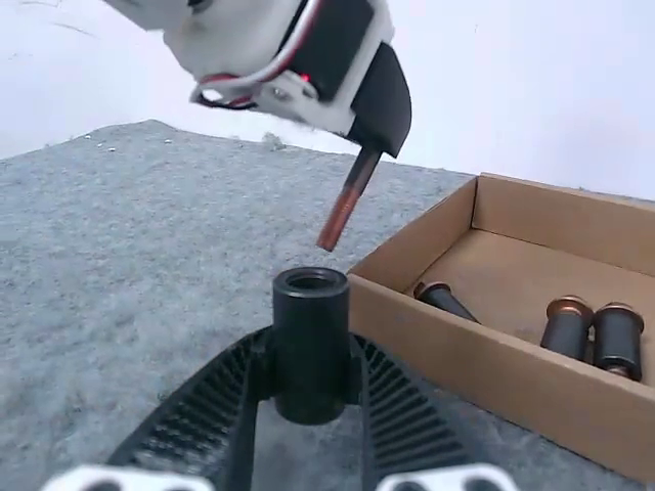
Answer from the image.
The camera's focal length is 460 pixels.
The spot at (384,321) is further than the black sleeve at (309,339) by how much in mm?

About 98 millimeters

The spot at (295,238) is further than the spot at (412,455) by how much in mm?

About 257 millimeters

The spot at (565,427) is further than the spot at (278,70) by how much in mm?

About 35 millimeters

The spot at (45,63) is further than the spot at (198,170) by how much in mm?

About 230 millimeters

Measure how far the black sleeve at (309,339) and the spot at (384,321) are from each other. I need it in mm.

About 102 millimeters

